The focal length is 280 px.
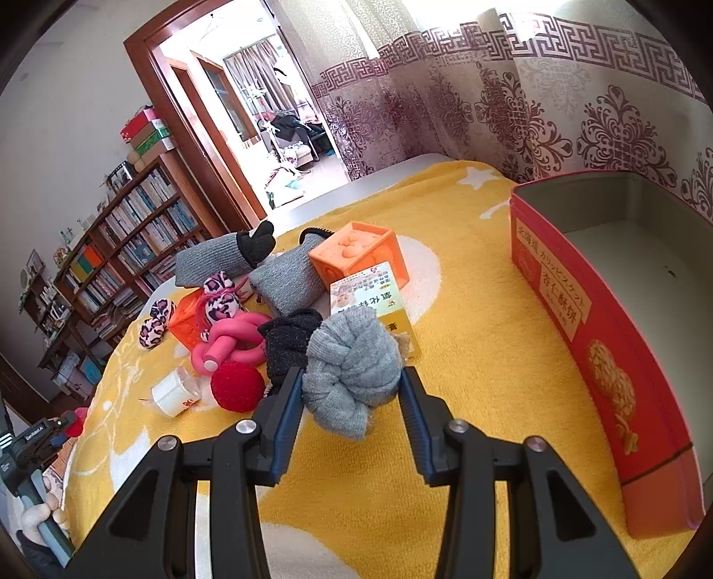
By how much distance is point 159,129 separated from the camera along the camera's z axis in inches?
39.91

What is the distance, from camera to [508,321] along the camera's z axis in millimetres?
161

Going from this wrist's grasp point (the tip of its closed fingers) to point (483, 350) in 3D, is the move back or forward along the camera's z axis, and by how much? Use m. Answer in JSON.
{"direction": "forward", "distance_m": 0.026}

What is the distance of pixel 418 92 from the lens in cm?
36.1

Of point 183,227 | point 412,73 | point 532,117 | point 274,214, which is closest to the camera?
point 532,117

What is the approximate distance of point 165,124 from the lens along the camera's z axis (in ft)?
3.525

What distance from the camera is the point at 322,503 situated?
0.400 ft

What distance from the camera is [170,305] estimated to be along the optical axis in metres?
0.364

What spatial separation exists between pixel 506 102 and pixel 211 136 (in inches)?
104.50

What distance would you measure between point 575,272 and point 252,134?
461.2 centimetres

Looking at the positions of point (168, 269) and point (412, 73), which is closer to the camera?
point (412, 73)

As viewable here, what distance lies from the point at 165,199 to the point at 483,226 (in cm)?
170.2

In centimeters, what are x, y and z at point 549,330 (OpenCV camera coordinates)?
(12.7, 1.7, 14.1)

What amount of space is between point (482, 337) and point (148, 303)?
28.45 inches

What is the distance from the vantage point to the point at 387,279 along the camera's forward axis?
0.556ft

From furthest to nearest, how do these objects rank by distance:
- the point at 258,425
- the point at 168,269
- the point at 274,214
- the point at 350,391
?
1. the point at 274,214
2. the point at 168,269
3. the point at 350,391
4. the point at 258,425

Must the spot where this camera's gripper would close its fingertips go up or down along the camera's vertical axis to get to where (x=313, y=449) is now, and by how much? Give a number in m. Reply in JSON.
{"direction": "down", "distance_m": 0.053}

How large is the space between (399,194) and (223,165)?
167.6 cm

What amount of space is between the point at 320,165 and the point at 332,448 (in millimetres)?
4247

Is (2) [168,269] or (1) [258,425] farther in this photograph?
(2) [168,269]

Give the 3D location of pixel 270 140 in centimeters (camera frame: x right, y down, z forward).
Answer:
(-114.8, -234.5, 328.9)

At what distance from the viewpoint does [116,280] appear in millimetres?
1475

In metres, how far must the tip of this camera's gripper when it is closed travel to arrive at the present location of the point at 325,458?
0.059

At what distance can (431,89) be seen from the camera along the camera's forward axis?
327 millimetres

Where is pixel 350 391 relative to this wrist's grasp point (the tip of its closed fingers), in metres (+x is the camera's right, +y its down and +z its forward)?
(-0.001, -0.001, -0.022)

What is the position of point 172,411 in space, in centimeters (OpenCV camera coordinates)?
(-16.6, 10.0, 20.1)
